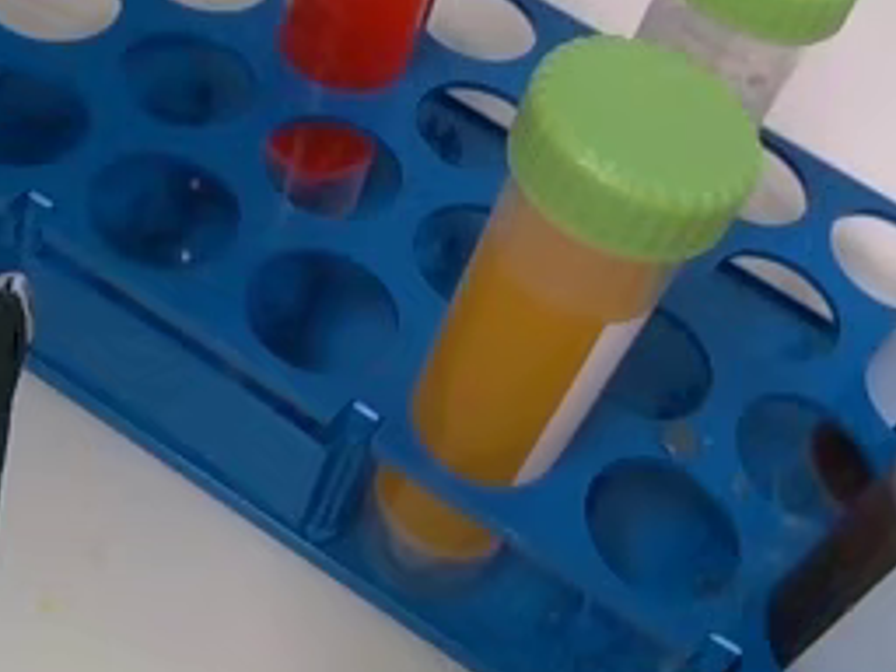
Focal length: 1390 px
### will need to grip the green cap at (635, 152), how wide is it
33 millimetres

### How far away from the viewer does the green cap at (635, 152) sit?
188 millimetres

